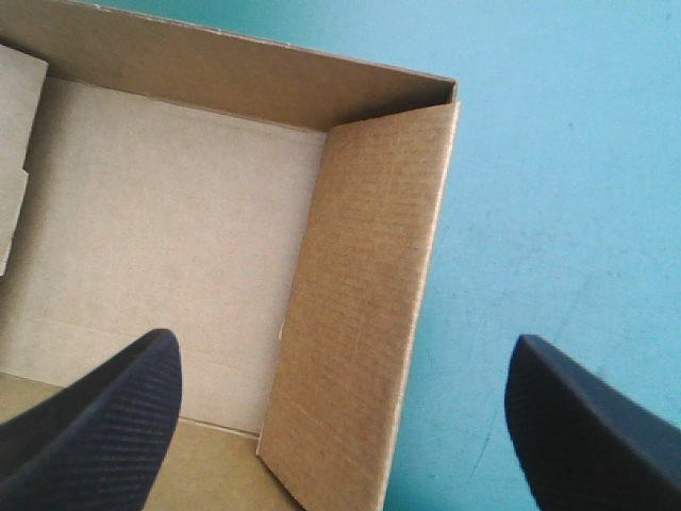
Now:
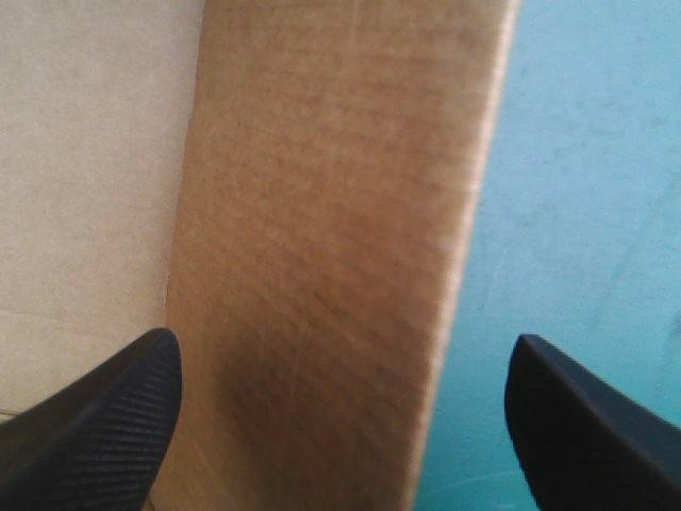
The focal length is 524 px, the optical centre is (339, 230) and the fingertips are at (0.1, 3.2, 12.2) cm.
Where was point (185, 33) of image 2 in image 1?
[297, 193]
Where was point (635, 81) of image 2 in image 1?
[557, 220]
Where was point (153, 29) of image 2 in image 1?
[282, 190]
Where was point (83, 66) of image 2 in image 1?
[242, 208]
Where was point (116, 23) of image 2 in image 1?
[262, 187]
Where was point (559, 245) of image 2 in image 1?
[516, 319]
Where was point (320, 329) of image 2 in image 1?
[370, 317]
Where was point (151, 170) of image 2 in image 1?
[273, 266]
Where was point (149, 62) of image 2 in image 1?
[277, 206]
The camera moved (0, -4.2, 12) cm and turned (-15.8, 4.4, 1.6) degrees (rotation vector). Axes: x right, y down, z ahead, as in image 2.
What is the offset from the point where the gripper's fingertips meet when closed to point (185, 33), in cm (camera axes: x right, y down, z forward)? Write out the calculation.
Same point in image 1: (297, 193)
Lens distortion: small
With the camera's turn undone = (297, 193) rotated by (15.8, -4.4, -1.6) degrees = (249, 42)
Disparity in x = 249 - 185 = 64 px
Pixels from centre = 249 - 339 = -90 px
Depth = (focal length * move right - pixels from centre * move ahead) / disparity = (524 * 0 - (-90) * 12) / 64 = (0 - (-1080)) / 64 = 1080 / 64 = 16.9 cm
Right of the camera = (x - centre x) * depth / focal length = (185 - 339) * 16.9 / 524 = -5.0 cm
Down from the camera = (y - centre y) * depth / focal length = (33 - 230) * 16.9 / 524 = -6.4 cm
Offset = (right, down, depth) - fingertips = (-5.0, -6.4, 16.9) - (0.1, 3.2, 12.2) = (-5.1, -9.6, 4.7) cm
Would closing now pinch that exact spot? no
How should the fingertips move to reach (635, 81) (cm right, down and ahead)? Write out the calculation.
Same point in image 1: (557, 220)
Lens distortion: small
With the camera's turn undone = (557, 220) rotated by (15.8, -4.4, -1.6) degrees = (517, 68)
Disparity in x = 517 - 635 = -118 px
Pixels from centre = 517 - 339 = 178 px
Depth = (focal length * move right - pixels from centre * move ahead) / disparity = (524 * 0 - 178 * 12) / (-118) = (0 - 2136) / (-118) = -2136 / (-118) = 18.1 cm
Right of the camera = (x - centre x) * depth / focal length = (635 - 339) * 18.1 / 524 = 10.2 cm
Down from the camera = (y - centre y) * depth / focal length = (81 - 230) * 18.1 / 524 = -5.1 cm
Offset = (right, down, depth) - fingertips = (10.2, -5.1, 18.1) - (0.1, 3.2, 12.2) = (10.1, -8.3, 5.9) cm
Would closing now pinch that exact spot? no
